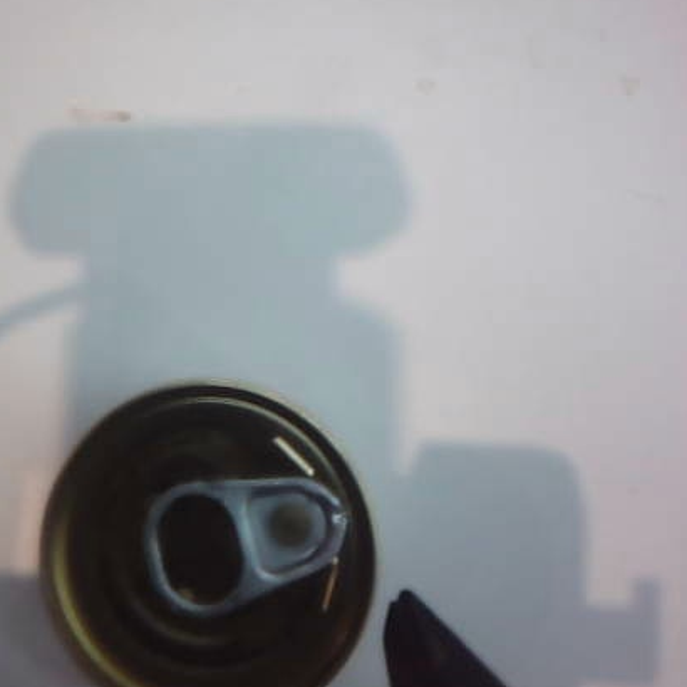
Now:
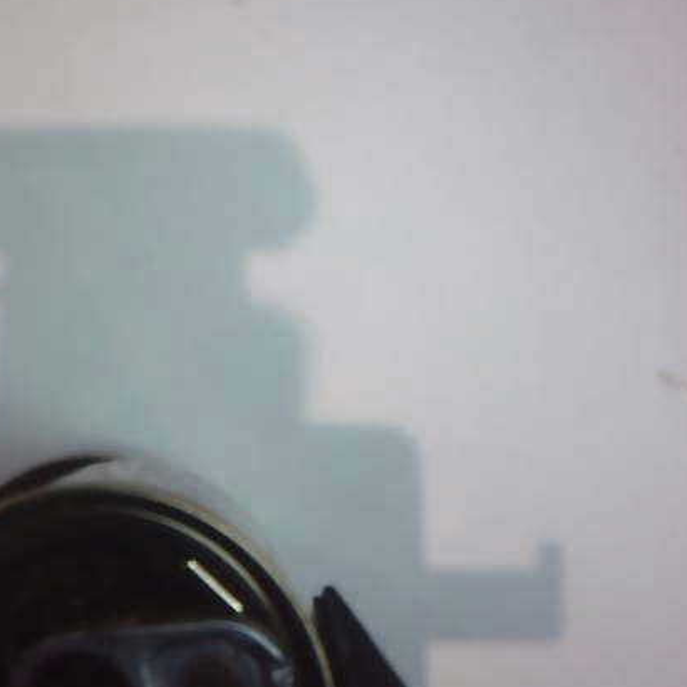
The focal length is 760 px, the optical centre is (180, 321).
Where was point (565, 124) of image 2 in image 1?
out of view
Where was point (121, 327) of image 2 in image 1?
out of view
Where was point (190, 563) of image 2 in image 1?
moved
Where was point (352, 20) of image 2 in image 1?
out of view
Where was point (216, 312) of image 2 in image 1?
out of view
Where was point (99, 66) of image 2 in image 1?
out of view
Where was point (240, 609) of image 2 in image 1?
moved
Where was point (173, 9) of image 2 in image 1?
out of view
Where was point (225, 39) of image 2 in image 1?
out of view
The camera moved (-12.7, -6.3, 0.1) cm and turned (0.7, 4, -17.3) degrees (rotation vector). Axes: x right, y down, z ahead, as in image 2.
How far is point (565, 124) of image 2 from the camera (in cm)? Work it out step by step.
Same point in image 1: out of view, so can't triangulate
Depth by eye ≈ 17.6 cm
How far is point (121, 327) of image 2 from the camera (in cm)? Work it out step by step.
Same point in image 1: out of view, so can't triangulate
Depth by eye ≈ 17.2 cm
